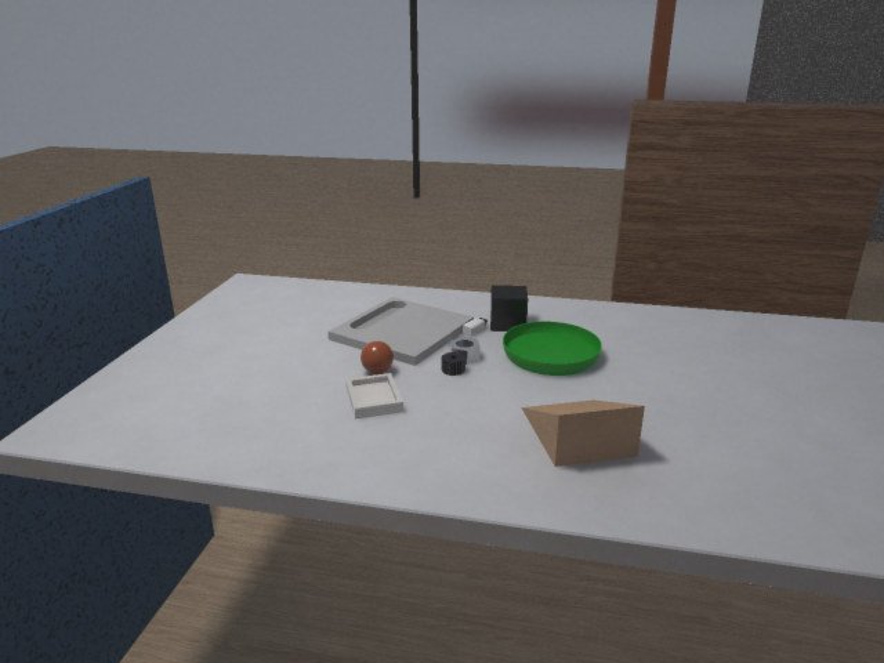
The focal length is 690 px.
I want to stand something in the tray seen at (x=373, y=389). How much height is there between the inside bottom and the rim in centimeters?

0.8 cm.

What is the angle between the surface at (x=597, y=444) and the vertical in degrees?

0 degrees.

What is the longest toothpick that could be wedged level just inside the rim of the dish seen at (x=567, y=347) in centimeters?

13.1 cm.

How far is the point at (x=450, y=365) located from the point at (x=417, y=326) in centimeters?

13.1 cm.

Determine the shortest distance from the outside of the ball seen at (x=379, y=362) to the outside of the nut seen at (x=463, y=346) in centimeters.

8.0 cm.

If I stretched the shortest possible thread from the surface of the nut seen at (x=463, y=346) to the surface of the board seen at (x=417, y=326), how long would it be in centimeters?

2.1 cm.

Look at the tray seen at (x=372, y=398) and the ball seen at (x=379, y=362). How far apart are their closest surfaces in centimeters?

1.3 cm.

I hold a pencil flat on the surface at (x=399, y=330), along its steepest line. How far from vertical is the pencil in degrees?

90 degrees.

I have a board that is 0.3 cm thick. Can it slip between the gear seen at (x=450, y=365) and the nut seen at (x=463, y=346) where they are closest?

Yes.

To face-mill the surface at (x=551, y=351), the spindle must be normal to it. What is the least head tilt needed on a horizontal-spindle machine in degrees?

90 degrees.

